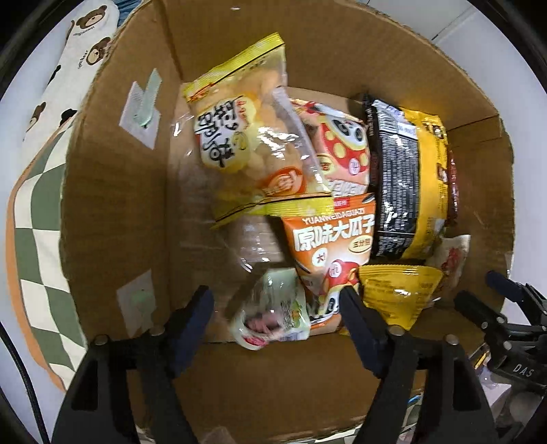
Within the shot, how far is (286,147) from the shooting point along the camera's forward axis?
4.10 inches

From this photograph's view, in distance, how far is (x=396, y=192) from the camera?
0.14m

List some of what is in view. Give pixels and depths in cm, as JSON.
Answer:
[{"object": "yellow puff bag", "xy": [239, 143], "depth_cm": 10.7}, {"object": "small pale green packet", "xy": [274, 314], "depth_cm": 13.0}]

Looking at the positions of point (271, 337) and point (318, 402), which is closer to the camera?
point (318, 402)

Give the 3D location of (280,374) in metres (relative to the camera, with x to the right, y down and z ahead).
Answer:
(0.004, 0.101, 0.123)

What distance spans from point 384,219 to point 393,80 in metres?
0.12

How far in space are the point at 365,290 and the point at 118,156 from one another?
0.607 feet

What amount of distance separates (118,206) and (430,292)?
0.22m

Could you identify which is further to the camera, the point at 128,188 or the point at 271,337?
the point at 271,337

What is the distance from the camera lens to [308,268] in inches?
5.18

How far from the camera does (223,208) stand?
5.34 inches

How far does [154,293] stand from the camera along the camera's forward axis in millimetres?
122

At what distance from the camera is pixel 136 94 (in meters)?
0.08

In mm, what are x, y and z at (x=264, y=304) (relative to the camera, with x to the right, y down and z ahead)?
(-6, 49, 132)

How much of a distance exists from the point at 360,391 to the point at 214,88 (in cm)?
22.3

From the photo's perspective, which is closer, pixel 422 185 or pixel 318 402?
pixel 318 402

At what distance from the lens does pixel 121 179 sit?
8.3cm

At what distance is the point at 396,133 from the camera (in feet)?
0.45
